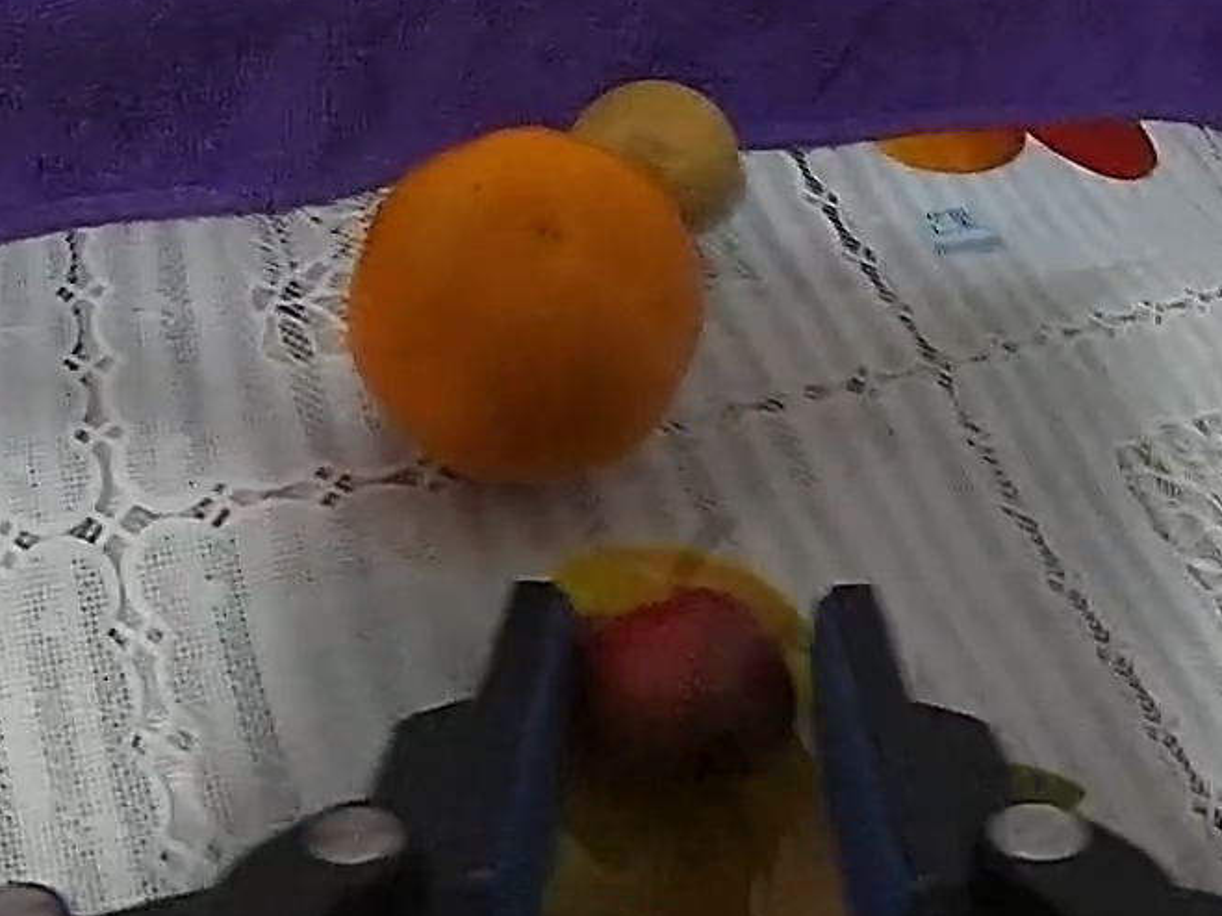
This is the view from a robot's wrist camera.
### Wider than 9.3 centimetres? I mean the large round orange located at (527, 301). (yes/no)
No.

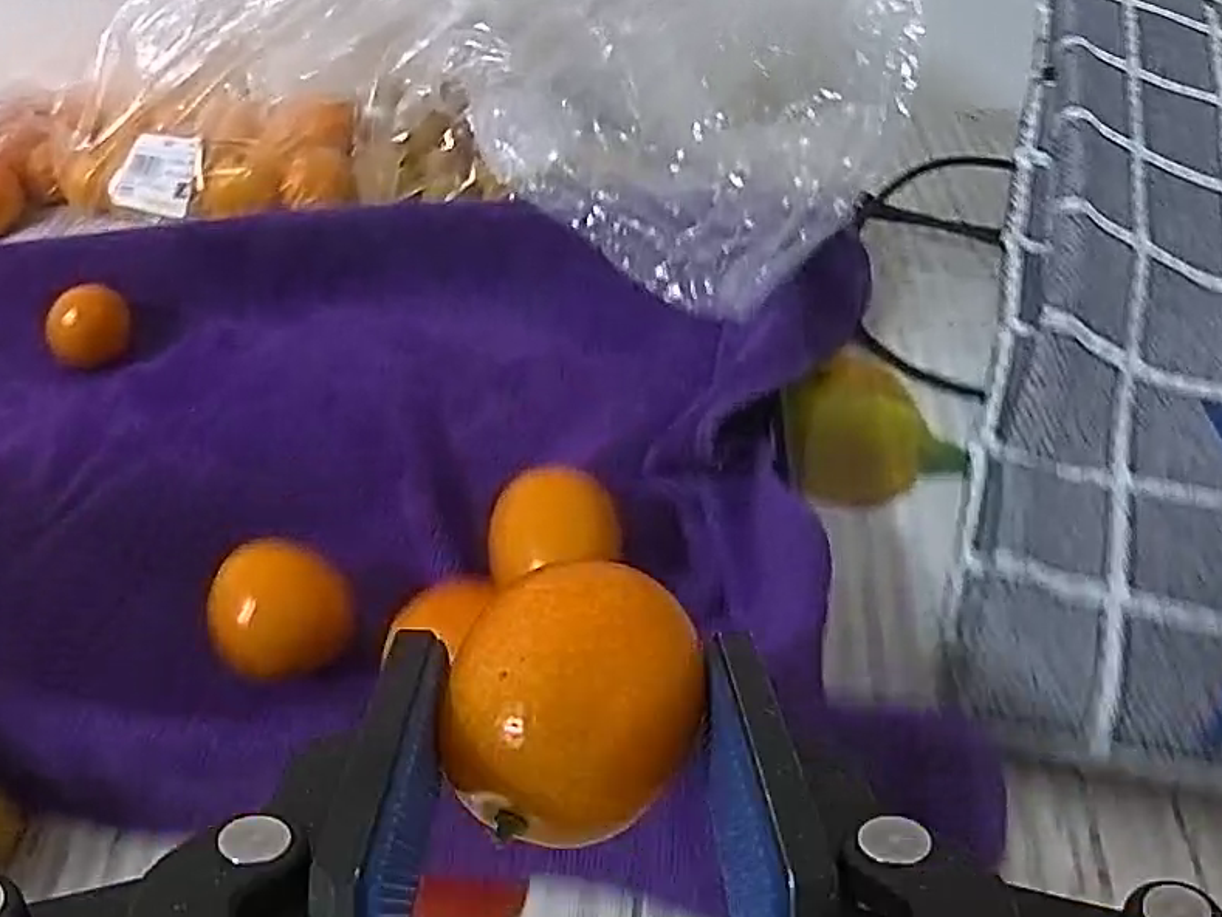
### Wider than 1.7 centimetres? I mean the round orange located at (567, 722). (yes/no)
Yes.

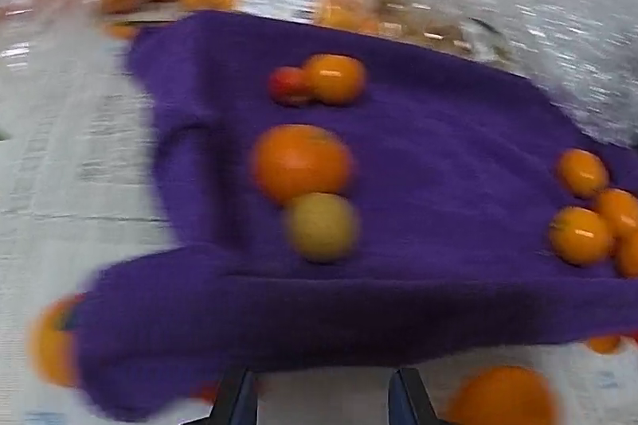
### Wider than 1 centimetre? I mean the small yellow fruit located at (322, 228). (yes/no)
Yes.

